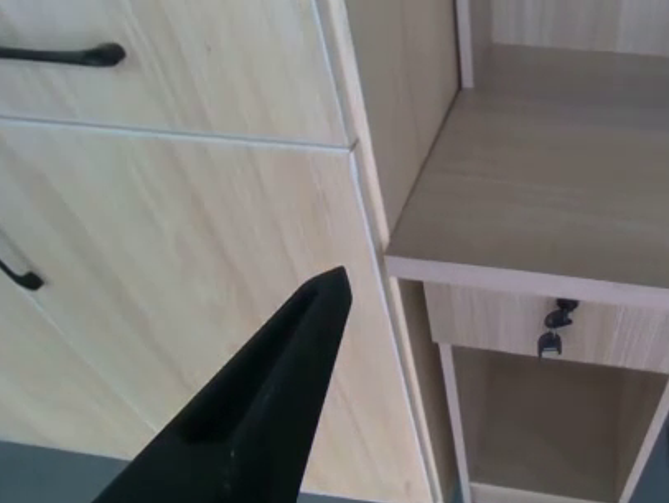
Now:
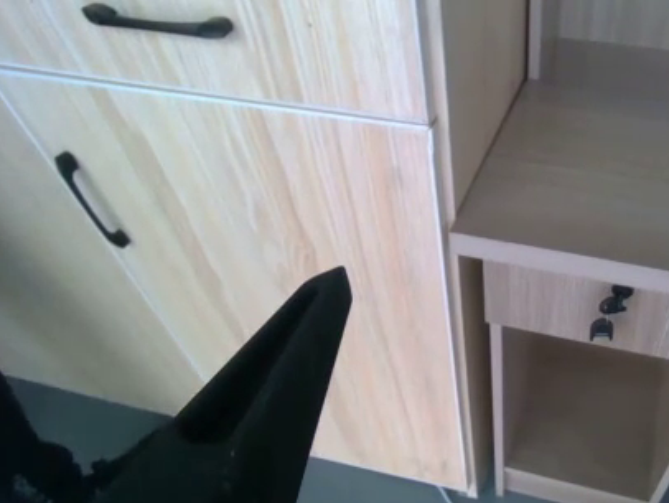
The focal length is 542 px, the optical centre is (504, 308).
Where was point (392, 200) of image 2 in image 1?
[321, 226]
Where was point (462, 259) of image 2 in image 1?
[402, 282]
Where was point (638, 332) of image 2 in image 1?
[587, 343]
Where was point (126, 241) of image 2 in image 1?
[38, 283]
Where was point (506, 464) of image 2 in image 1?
[472, 479]
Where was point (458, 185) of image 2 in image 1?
[390, 205]
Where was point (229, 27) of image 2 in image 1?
[121, 53]
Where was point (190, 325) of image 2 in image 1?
[123, 365]
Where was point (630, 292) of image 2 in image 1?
[574, 305]
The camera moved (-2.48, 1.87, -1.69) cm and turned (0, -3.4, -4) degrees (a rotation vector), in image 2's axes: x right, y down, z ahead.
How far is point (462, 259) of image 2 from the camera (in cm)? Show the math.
In image 1: (402, 282)
Lens distortion: small
Without the rotation = (402, 282) rotated by (0, 3.4, 4) degrees = (437, 276)
Parallax in x = 437 − 462 = -25 px
Pixels from centre = 437 − 504 = -67 px
Depth = (focal length × move right − pixels from centre × move ahead) / parallax = (542 × (-2.48) − (-67) × (-1.69)) / (-25) = (-1344.16 − 113.23) / (-25) = -1457.39 / (-25) = 58.3 cm
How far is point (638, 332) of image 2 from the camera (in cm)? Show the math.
In image 1: (587, 343)
Lens distortion: small
Without the rotation = (587, 343) rotated by (0, 3.4, 4) degrees = (618, 350)
Parallax in x = 618 − 638 = -20 px
Pixels from centre = 618 − 504 = 114 px
Depth = (focal length × move right − pixels from centre × move ahead) / parallax = (542 × (-2.48) − 114 × (-1.69)) / (-20) = (-1344.16 − (-192.66)) / (-20) = -1151.5 / (-20) = 57.6 cm
